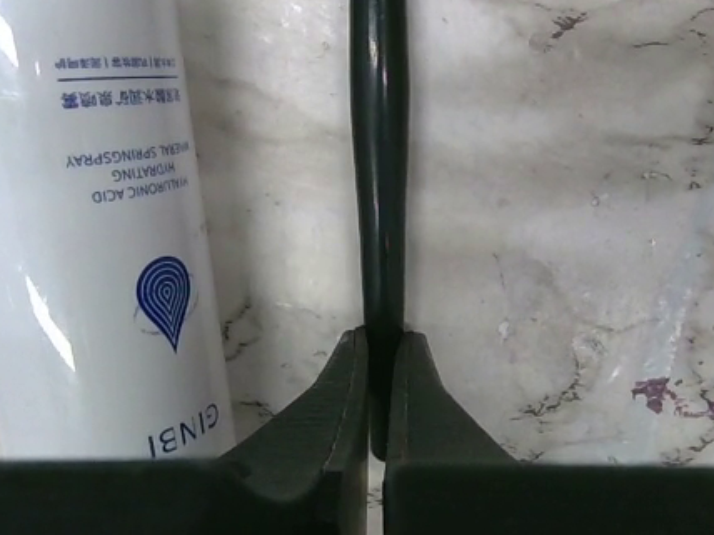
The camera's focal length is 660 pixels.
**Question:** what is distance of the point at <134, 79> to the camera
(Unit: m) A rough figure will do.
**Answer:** about 0.11 metres

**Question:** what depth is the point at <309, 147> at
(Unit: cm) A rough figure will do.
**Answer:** about 14 centimetres

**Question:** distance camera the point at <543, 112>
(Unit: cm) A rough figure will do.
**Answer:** about 14 centimetres

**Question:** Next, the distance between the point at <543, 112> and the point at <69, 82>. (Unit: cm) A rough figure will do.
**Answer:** about 9 centimetres

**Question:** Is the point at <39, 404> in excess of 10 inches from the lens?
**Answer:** no

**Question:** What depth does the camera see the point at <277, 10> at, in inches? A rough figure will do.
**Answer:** about 5 inches

